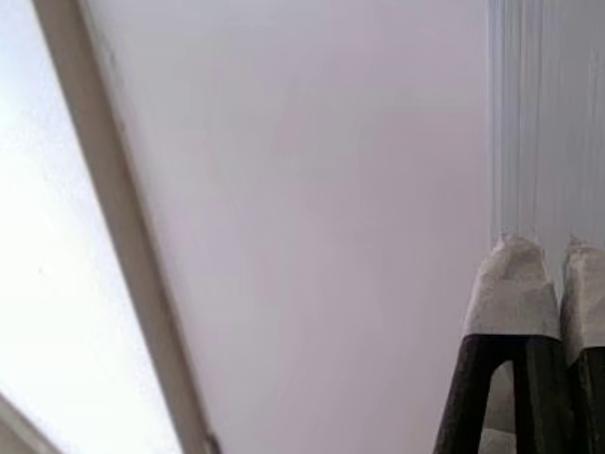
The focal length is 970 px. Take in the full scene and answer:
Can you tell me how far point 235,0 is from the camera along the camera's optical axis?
0.669 m

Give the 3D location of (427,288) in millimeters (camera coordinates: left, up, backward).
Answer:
(-86, -43, -658)

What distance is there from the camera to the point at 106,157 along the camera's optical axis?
951mm

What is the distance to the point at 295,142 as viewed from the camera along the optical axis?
69.9 cm

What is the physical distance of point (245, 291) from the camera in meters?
0.890

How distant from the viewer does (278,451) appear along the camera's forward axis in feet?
3.387

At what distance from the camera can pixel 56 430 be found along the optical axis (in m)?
1.676

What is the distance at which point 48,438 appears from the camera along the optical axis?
175.3 centimetres

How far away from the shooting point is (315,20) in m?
0.611

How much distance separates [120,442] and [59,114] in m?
0.612

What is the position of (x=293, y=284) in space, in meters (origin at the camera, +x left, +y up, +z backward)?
(0.006, -0.048, -0.809)

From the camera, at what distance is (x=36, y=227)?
1171 mm

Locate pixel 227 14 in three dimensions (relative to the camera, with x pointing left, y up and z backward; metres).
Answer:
(0.047, 0.143, -0.688)

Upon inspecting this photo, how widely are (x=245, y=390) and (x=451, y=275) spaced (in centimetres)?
43.8
